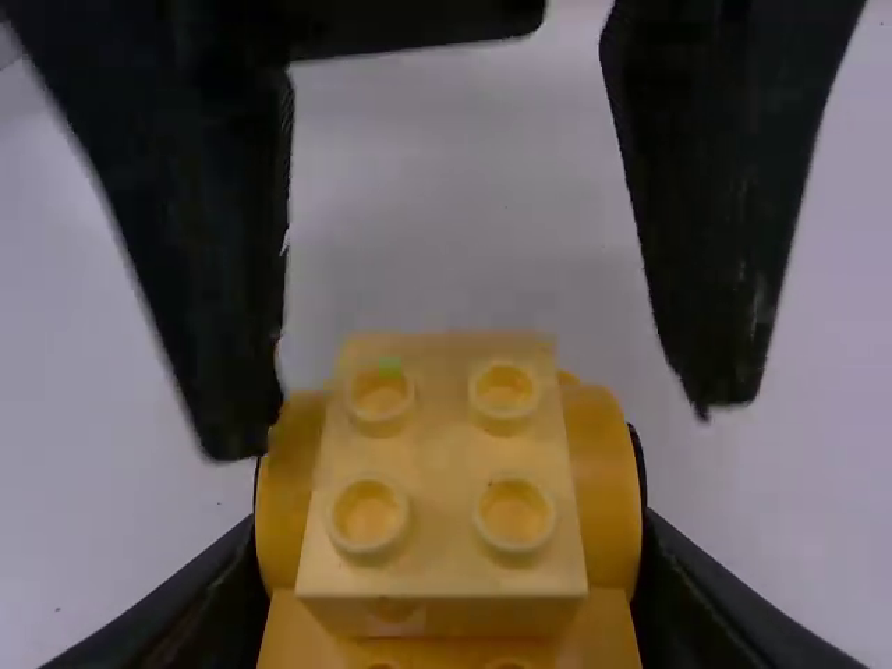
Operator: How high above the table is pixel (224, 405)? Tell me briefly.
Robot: Its height is 4.5 cm.
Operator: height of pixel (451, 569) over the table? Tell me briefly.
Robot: It's 3.7 cm up.
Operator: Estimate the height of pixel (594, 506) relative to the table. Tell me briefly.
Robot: It's 2.9 cm up.
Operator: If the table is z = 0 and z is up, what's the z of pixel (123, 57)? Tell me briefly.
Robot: It's 8.1 cm up.
